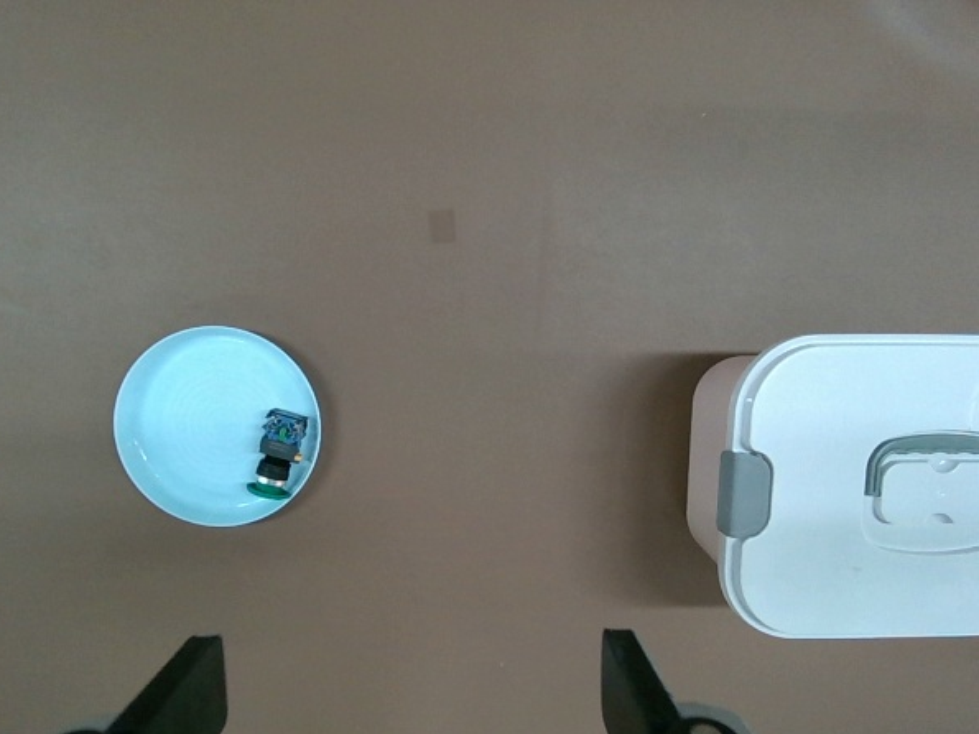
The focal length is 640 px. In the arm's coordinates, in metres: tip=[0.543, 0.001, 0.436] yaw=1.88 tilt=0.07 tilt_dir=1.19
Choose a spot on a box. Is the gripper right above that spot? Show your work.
Box: pixel (846, 496)
Going straight down, the gripper lands at: (421, 405)
Gap right in the image ≈ 0.319 m
Gap up in the image ≈ -0.055 m
Image right, in the arm's axes = (cos(yaw), sin(yaw)) = (cos(1.88), sin(1.88)) = (-0.304, 0.953)
Image up, in the arm's axes = (-sin(yaw), cos(yaw)) = (-0.953, -0.304)
Move = gap right * image right + gap up * image up = 0.319 * (-0.304, 0.953) + (-0.055) * (-0.953, -0.304) = (-0.045, 0.321) m
Goal = tip + move = (0.543, 0.001) + (-0.045, 0.321) = (0.498, 0.322) m
Distance to move = sqrt((-0.045)^2 + 0.321^2) = 0.324 m
Lined up (within 0.02 m)? 0.324 >= 0.02, so no
